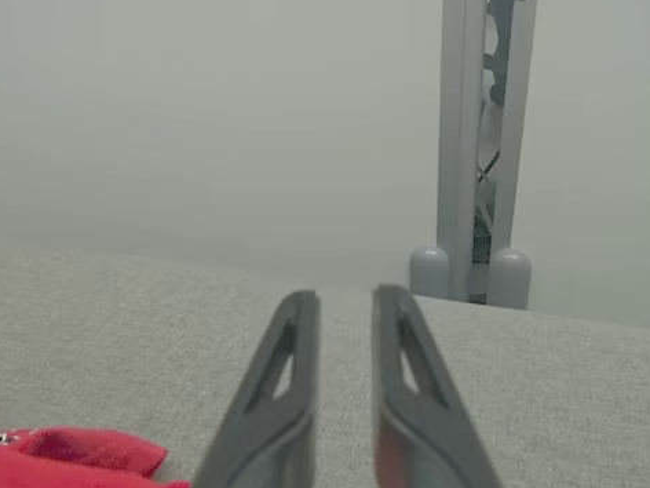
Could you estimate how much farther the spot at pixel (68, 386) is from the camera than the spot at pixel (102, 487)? 9.6 cm
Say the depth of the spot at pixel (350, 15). 57.9 cm
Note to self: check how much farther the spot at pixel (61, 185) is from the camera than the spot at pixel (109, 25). 10.6 cm
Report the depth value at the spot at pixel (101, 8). 64.5 cm
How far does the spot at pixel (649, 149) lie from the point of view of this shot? 56.3 cm
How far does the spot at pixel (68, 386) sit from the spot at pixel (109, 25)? 45.2 cm
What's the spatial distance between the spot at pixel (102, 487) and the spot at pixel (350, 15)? 47.0 cm
